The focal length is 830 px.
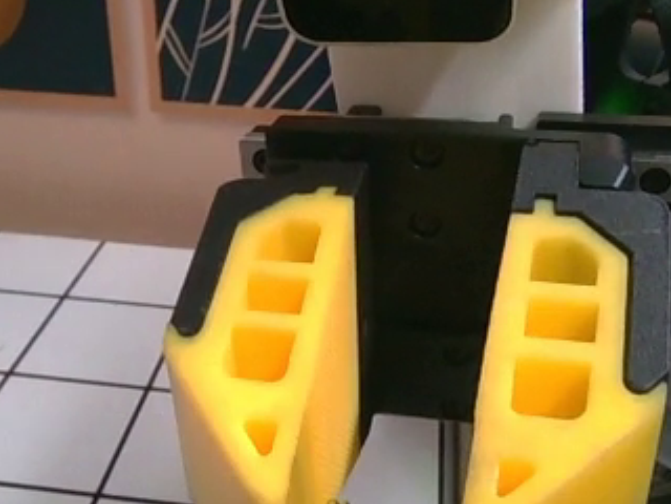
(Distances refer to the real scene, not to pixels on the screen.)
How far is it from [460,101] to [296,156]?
0.036 m

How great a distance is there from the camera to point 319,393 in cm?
12.7

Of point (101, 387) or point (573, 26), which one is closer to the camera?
point (573, 26)

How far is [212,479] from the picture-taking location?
0.405 feet

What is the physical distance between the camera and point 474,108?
0.172 metres

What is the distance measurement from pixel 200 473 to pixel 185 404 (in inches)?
0.45

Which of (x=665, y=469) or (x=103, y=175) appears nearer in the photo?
(x=665, y=469)

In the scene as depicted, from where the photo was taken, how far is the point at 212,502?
0.126 m

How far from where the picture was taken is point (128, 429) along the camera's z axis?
0.527m

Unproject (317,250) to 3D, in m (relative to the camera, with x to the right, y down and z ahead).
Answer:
(-0.003, 0.000, 0.140)

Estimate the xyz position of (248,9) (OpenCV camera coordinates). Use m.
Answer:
(-0.073, -0.201, 0.696)

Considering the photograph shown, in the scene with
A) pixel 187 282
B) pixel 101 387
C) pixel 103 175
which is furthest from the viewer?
pixel 103 175

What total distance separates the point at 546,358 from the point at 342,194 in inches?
1.93

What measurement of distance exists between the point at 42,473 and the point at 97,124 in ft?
1.210

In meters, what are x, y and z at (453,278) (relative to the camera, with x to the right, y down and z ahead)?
(0.025, 0.006, 0.173)

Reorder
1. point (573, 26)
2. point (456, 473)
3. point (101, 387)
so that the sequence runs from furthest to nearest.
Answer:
point (101, 387) → point (456, 473) → point (573, 26)

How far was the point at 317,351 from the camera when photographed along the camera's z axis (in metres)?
0.126

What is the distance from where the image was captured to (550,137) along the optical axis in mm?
155

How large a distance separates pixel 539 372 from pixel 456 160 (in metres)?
0.053

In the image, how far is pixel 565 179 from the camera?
0.145 m

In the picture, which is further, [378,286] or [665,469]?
[665,469]

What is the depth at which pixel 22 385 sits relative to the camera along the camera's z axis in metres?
0.561

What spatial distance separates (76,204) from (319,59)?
27.7 centimetres
